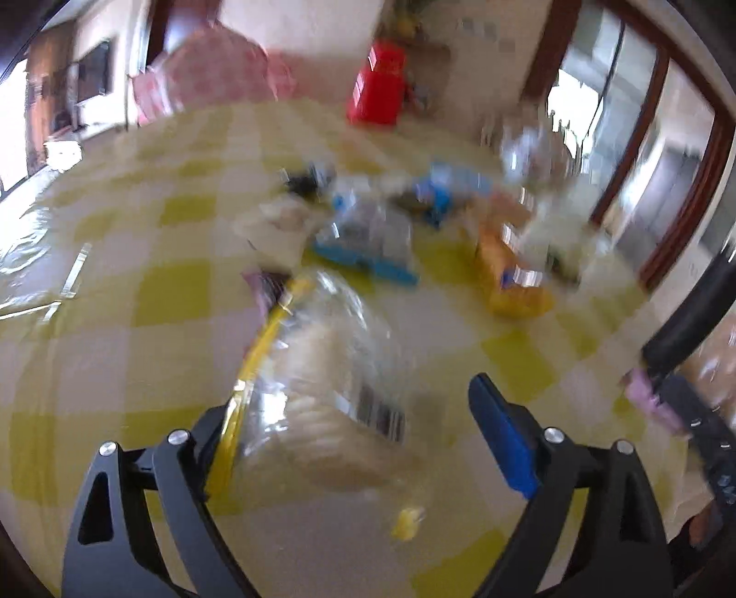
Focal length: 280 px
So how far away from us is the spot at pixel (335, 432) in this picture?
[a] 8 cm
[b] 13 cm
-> a
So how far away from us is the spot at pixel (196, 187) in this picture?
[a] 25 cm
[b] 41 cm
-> a
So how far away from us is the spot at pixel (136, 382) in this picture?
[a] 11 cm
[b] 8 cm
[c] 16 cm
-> a
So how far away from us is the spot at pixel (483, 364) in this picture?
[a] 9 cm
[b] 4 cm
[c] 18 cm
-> c
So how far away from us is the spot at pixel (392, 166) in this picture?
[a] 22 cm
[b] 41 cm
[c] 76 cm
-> b
